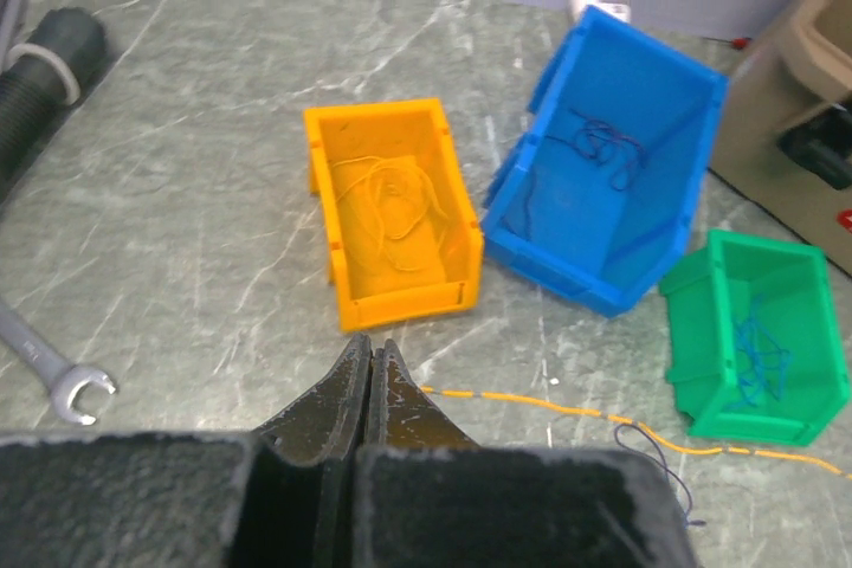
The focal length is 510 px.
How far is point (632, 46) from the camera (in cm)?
47.7
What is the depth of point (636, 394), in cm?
48.1
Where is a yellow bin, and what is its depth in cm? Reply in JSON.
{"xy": [405, 237], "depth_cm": 48.3}
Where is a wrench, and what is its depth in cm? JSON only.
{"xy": [63, 375], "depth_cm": 39.0}
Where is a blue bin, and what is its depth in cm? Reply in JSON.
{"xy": [586, 224], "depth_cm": 52.4}
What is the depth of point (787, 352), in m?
0.48
